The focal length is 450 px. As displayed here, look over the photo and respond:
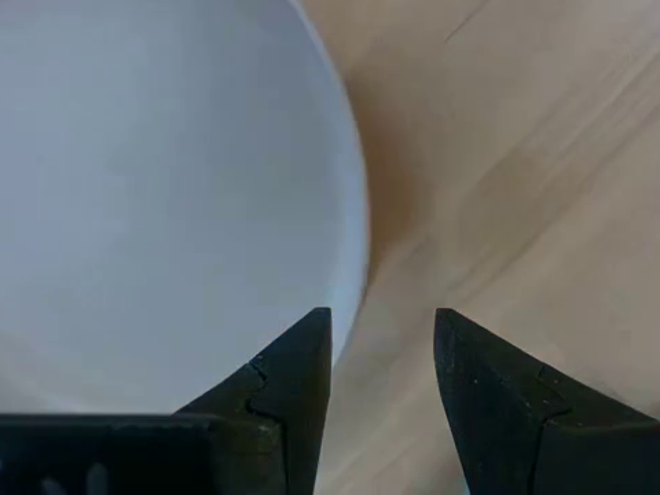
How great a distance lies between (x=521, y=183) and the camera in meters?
0.119

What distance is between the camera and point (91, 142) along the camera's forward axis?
0.465 ft

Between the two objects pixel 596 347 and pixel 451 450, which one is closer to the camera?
pixel 596 347

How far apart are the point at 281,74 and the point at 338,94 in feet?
0.058

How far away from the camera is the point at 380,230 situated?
0.430 ft

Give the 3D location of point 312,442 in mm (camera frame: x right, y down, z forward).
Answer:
(-3, 34, 77)

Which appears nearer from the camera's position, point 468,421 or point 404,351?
point 468,421

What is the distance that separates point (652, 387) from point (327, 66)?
133 mm

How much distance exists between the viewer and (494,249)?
0.126m

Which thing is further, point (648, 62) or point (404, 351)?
point (404, 351)

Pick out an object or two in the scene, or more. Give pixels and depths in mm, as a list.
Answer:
- white plate (112, 193): 146 mm

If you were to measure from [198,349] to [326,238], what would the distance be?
0.210 ft

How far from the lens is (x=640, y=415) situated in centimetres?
5.8

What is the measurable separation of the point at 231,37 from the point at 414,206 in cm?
6.9

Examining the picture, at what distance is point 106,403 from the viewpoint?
0.175 metres

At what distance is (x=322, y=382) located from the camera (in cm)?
8.6

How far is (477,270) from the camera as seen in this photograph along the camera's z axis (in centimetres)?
12.9

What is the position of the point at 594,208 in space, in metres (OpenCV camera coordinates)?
(0.071, -0.011, 0.116)
